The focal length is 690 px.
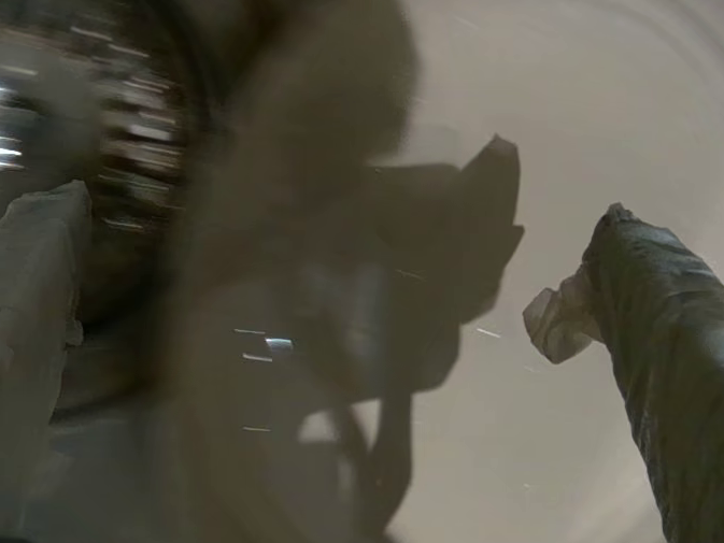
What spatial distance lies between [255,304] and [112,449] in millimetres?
47

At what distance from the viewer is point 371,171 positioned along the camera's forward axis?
0.160m

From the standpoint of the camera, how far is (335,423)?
0.174 m

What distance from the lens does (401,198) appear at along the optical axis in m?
0.165

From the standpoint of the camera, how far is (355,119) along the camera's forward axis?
15.5 cm

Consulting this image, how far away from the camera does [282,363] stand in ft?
0.529

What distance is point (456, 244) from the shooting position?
17.5 cm

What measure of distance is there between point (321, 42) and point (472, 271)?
69mm

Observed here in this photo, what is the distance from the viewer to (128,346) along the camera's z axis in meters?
0.141

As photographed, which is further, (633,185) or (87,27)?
(633,185)

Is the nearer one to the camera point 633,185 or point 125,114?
point 125,114

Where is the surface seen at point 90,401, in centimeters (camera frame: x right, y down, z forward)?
(-6.1, 2.9, 14.9)

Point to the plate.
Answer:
(607, 88)

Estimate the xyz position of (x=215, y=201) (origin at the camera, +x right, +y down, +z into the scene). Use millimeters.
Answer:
(-31, -15, 142)

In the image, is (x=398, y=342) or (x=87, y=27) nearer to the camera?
(x=87, y=27)

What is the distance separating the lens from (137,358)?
0.469 feet

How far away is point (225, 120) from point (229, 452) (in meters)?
0.076

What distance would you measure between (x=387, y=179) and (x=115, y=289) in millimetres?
66
